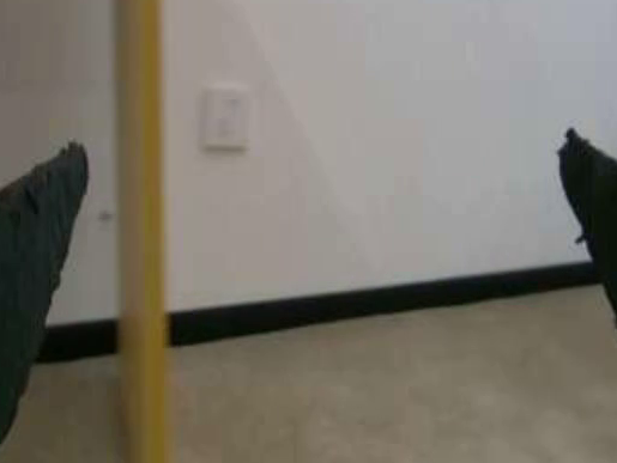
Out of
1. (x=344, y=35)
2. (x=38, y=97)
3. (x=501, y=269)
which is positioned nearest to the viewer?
(x=38, y=97)

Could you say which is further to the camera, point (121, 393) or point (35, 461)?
point (121, 393)

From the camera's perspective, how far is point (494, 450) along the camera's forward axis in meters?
0.89

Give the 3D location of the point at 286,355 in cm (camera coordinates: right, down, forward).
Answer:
(-4.2, 17.4, 111.5)

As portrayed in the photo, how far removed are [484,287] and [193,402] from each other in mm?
728

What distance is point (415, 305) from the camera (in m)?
1.32

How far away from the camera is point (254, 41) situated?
1.09 m

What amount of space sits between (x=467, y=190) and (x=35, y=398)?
3.027 ft

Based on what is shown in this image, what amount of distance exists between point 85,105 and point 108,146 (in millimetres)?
66

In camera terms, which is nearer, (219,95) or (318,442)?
(318,442)

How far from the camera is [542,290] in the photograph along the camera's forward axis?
4.723 feet

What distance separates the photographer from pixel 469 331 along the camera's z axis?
4.059 feet

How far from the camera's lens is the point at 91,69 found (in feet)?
3.27

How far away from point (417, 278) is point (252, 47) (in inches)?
20.86

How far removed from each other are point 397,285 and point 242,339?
35.5cm

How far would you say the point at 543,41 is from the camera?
1322mm

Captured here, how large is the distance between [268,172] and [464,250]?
48.4cm

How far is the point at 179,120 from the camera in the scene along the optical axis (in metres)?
1.07

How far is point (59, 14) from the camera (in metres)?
0.96

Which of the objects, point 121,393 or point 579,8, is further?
point 579,8

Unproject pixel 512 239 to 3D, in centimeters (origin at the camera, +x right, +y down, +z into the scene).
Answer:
(47.1, 1.2, 138.5)

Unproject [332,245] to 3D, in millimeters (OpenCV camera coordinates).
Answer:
(48, 20, 1223)

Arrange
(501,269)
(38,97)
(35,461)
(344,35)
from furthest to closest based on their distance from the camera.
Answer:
(501,269)
(344,35)
(38,97)
(35,461)
